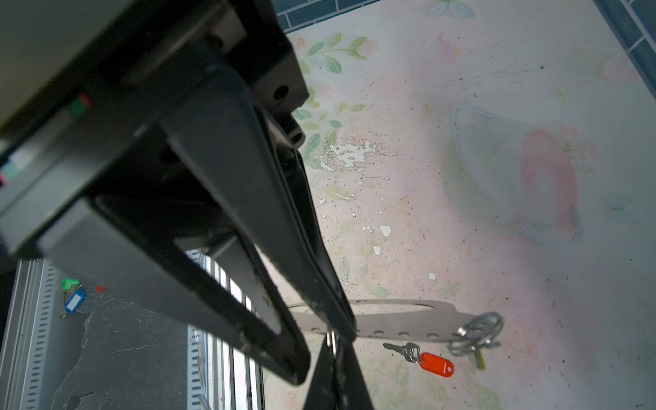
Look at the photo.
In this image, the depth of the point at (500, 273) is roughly 35.4 centimetres.
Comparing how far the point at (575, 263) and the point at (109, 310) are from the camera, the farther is the point at (109, 310).
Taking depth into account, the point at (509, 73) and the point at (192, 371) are 76.1 centimetres apart.
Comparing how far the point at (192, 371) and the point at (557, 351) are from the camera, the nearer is the point at (557, 351).
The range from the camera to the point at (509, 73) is 42.4 centimetres.
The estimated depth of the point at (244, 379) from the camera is 38.5 centimetres.
